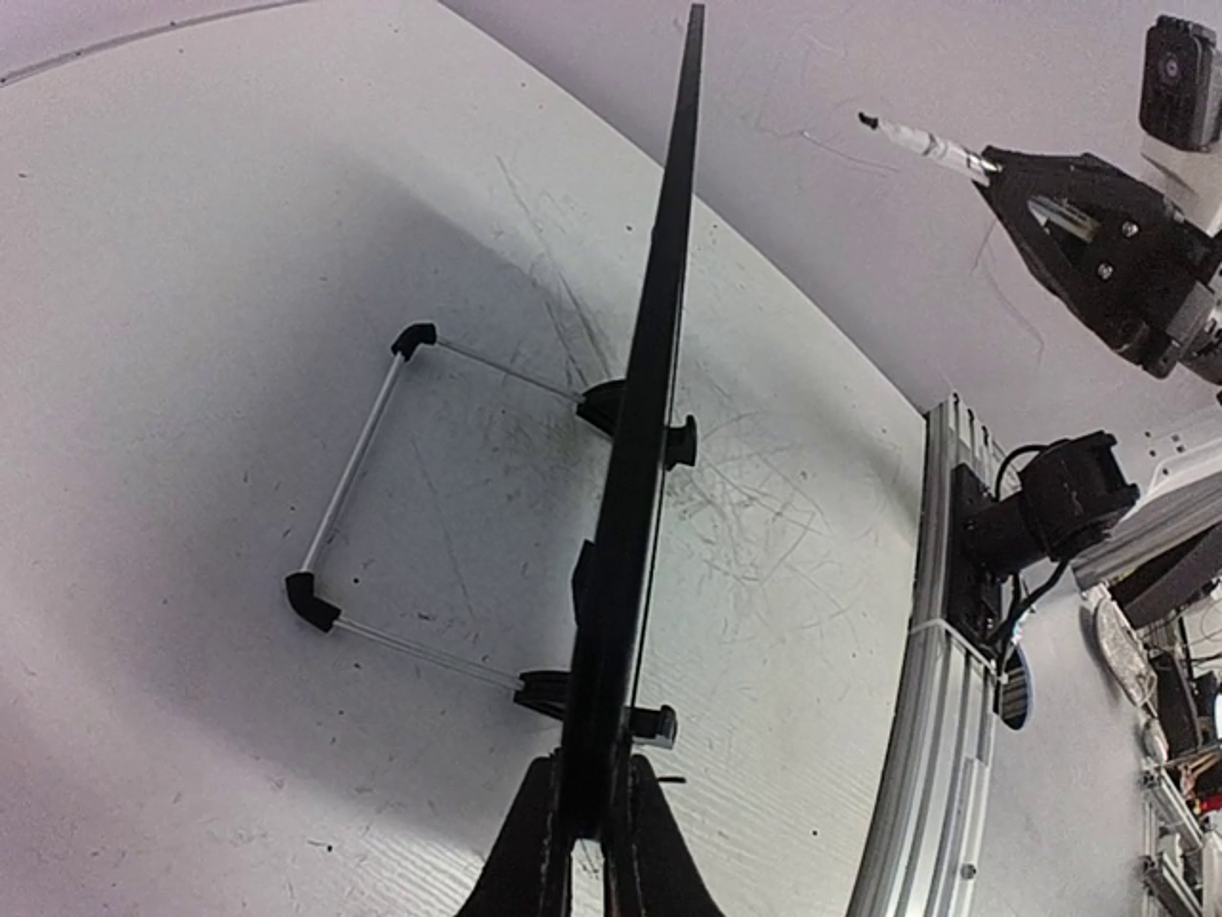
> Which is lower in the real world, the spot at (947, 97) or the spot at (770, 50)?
The spot at (770, 50).
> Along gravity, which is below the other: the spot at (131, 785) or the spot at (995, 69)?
The spot at (131, 785).
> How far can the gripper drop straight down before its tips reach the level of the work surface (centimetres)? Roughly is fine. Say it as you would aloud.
Sixteen centimetres.
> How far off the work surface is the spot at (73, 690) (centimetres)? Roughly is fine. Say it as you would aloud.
Zero centimetres.
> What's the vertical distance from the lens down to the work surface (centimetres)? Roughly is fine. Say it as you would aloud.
Twenty-five centimetres.
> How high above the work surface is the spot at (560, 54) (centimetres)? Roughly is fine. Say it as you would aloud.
Two centimetres.
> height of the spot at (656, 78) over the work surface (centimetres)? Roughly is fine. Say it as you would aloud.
Six centimetres.
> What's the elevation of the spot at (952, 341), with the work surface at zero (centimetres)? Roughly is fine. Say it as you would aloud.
Seven centimetres.
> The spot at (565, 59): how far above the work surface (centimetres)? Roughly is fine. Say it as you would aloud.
Two centimetres.
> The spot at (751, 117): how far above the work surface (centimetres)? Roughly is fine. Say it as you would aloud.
Nine centimetres.
